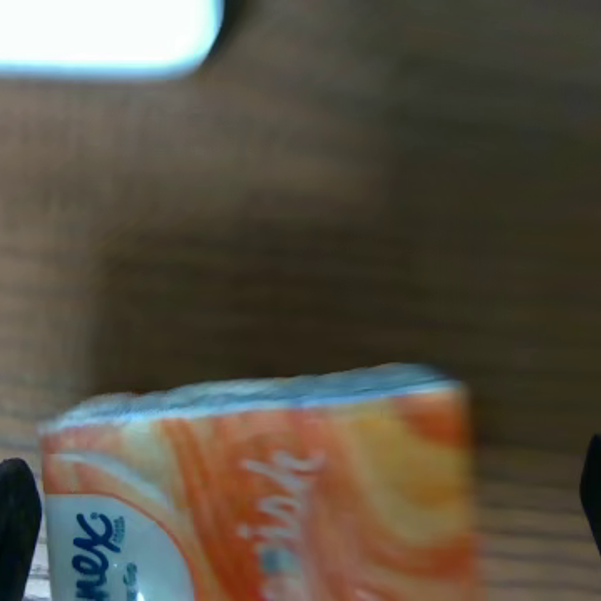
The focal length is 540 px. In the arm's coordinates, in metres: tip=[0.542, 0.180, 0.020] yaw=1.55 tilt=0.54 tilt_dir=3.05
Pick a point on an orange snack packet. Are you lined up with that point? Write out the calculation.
Orange snack packet: pixel (246, 489)
Spot straight below the gripper: (294, 497)
Gap right in the image ≈ -0.008 m
Gap up in the image ≈ 0.003 m
Image right, in the arm's axes = (cos(yaw), sin(yaw)) = (cos(1.55), sin(1.55)) = (0.021, 1.000)
Image up, in the arm's axes = (-sin(yaw), cos(yaw)) = (-1.000, 0.021)
Move = gap right × image right + gap up × image up = -0.008 × (0.021, 1.000) + 0.003 × (-1.000, 0.021) = (-0.003, -0.008) m
Goal = tip + move = (0.542, 0.180) + (-0.003, -0.008) = (0.539, 0.172) m
Distance to move = √((-0.003)² + (-0.008)²) = 0.009 m
Lined up (within 0.02 m)? 0.009 < 0.02, so yes
